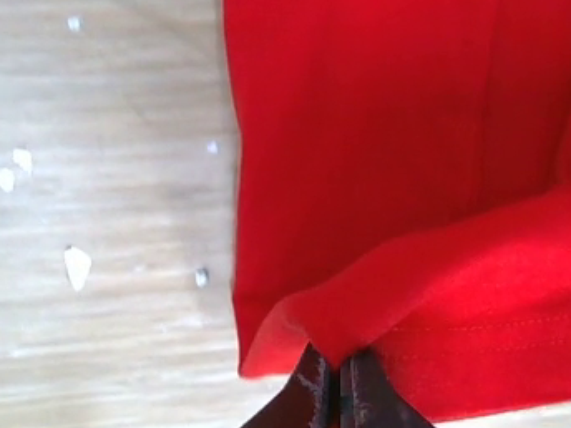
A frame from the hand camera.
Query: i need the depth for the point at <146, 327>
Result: ~272 mm
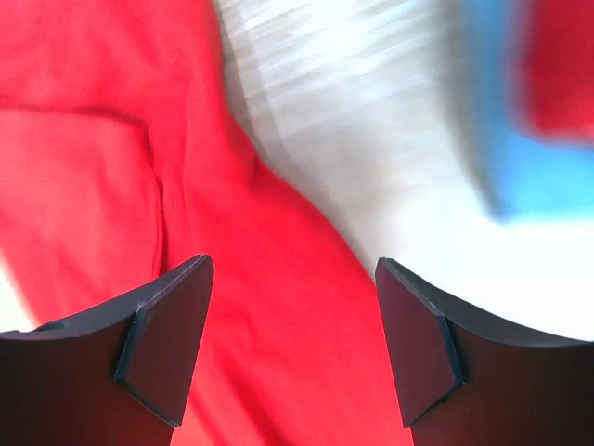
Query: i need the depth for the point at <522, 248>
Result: ~178 mm
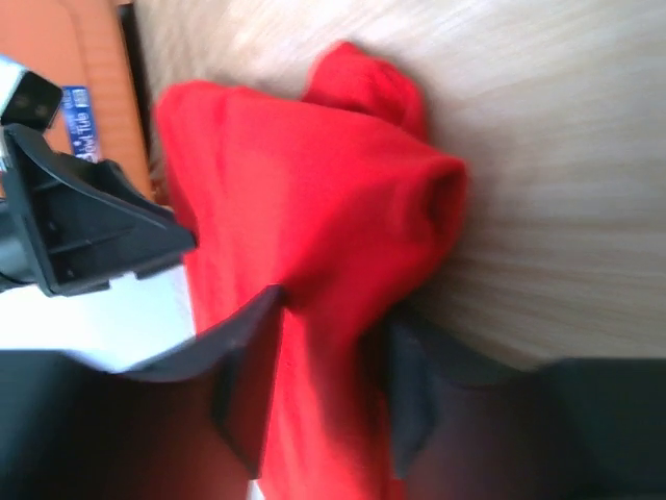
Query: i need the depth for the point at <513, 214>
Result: ~97 mm
